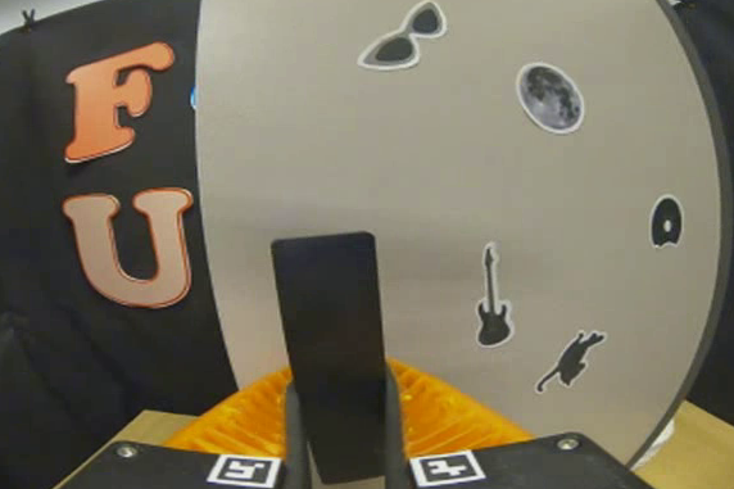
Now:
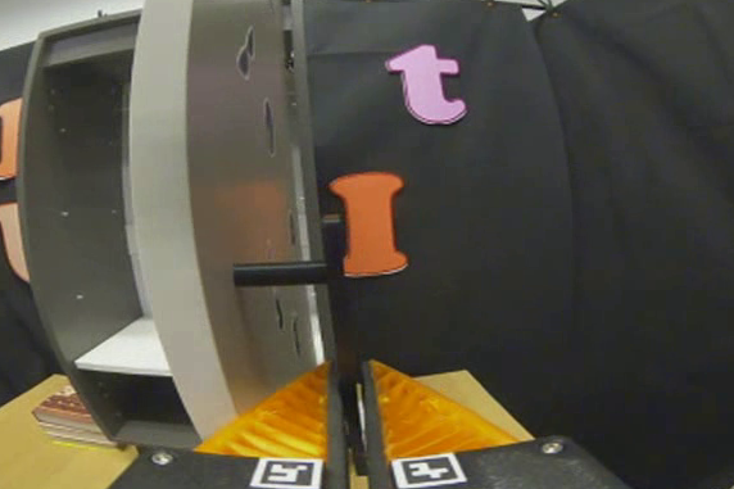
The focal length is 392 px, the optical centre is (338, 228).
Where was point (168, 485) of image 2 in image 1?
on the gripper
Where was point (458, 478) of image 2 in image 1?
on the gripper
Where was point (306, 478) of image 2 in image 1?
on the gripper
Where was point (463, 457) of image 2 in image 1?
on the gripper
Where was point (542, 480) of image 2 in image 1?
on the gripper
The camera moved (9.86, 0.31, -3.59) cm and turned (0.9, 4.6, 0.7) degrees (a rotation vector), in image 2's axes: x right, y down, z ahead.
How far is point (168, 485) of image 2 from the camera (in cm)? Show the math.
Same point in image 1: it moves with the camera, so can't triangulate
Depth ≈ 5.8 cm
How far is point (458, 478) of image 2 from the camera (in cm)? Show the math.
Same point in image 1: it moves with the camera, so can't triangulate
Depth ≈ 6.2 cm
